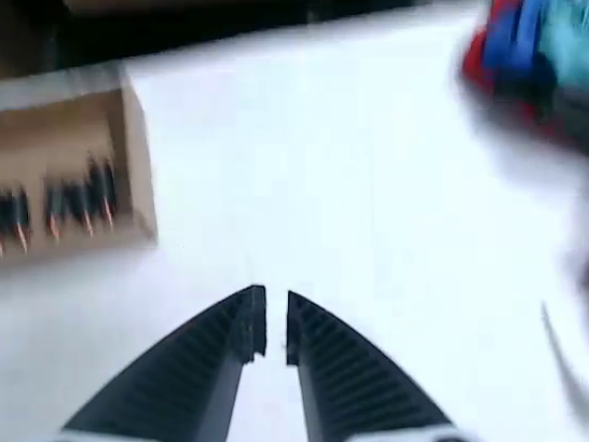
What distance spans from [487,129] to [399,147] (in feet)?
0.244

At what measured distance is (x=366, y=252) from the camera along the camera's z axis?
37.8 centimetres

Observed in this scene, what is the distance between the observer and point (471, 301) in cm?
34.9

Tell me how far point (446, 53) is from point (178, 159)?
269 mm

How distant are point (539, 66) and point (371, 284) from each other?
206mm

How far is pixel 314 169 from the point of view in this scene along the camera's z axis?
16.56 inches

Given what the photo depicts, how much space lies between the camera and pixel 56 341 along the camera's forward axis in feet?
1.212

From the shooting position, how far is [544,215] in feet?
1.217

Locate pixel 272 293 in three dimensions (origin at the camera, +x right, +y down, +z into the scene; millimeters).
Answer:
(-17, 56, 372)

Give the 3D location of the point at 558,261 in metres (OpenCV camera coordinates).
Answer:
(0.191, 0.029, 0.353)

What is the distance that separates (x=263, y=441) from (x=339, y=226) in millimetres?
168

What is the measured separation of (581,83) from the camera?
34.1 centimetres

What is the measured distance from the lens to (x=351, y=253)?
0.379 metres

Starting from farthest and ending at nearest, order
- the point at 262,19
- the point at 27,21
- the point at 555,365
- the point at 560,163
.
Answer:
the point at 27,21
the point at 262,19
the point at 560,163
the point at 555,365

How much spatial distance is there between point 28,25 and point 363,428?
1.787 metres

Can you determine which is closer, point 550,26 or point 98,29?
point 550,26

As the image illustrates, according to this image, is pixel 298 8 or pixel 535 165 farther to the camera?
pixel 298 8

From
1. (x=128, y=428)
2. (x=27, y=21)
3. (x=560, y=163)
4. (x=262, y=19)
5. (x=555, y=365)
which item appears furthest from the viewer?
(x=27, y=21)

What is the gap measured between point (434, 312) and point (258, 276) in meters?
0.134

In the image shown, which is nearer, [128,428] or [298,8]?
[128,428]

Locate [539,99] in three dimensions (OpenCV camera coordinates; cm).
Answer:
(18.7, -9.2, 37.3)

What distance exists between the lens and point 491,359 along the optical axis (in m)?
0.331

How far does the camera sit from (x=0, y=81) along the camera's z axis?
1330mm
